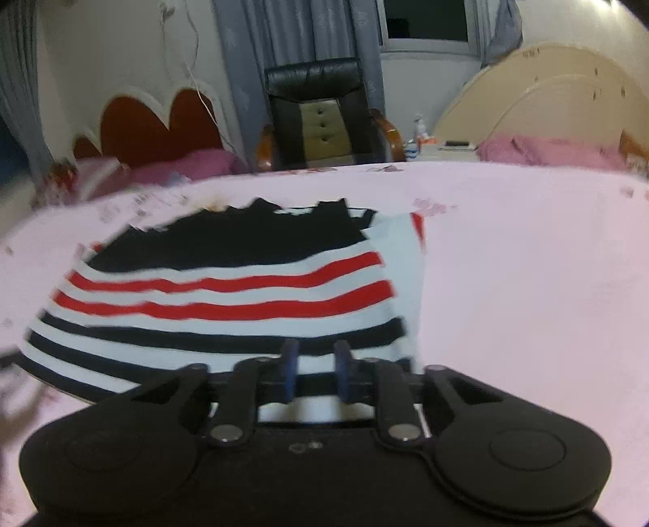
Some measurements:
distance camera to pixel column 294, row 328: 8.7 in.
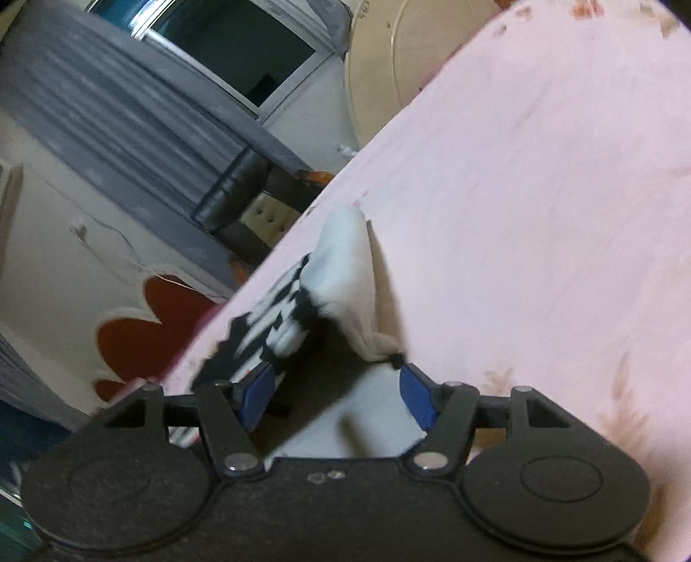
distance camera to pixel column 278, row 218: 54.4 in.
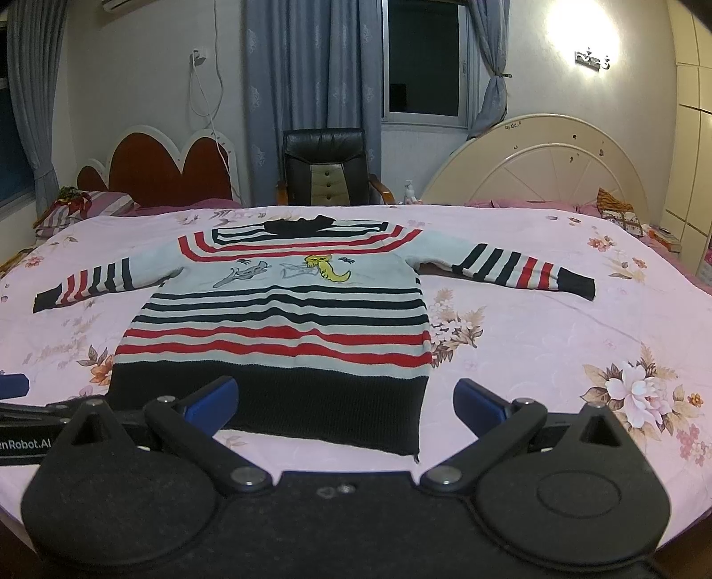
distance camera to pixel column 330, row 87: 60.2 in.
